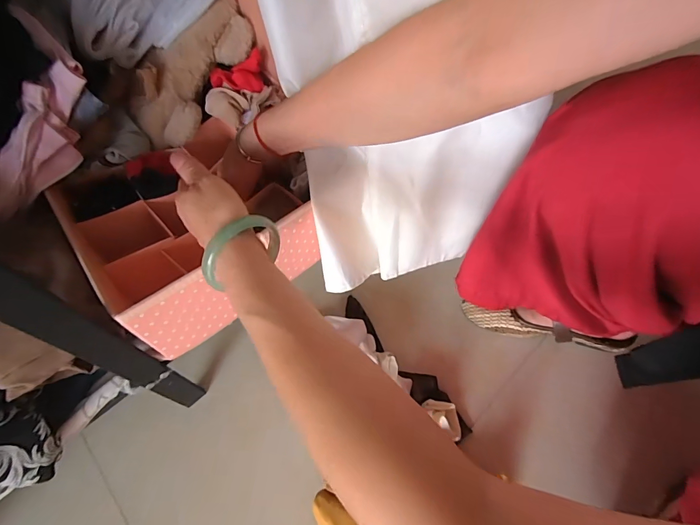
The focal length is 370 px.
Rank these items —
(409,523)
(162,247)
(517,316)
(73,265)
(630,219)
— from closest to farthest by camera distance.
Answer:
(409,523), (630,219), (73,265), (162,247), (517,316)

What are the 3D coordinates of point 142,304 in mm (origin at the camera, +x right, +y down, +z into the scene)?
(-185, 37, 329)

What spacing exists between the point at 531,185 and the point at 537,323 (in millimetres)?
331

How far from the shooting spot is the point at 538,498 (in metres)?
0.174

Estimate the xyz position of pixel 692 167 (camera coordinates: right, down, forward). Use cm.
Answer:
(18.4, -5.1, 19.8)

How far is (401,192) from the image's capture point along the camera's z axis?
0.395 meters

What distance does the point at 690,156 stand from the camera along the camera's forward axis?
19.6cm

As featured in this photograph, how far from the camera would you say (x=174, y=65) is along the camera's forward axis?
46.9 centimetres

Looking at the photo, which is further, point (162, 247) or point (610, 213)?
point (162, 247)

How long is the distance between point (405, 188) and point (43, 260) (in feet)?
1.157

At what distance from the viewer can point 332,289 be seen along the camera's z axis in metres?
0.431

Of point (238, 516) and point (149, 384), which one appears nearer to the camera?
point (149, 384)

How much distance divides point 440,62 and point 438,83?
13mm

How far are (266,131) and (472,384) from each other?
446mm

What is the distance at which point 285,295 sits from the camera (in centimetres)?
24.6

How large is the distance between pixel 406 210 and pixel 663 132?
235 millimetres

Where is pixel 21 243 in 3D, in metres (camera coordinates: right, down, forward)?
(-0.321, -0.019, 0.360)

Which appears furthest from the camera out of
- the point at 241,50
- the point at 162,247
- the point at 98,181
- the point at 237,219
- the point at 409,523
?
the point at 241,50

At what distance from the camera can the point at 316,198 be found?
0.390m

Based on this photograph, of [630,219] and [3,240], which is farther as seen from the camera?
[3,240]

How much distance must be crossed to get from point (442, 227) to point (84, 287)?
14.38 inches

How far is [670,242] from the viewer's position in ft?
0.739

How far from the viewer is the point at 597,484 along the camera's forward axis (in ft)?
1.518
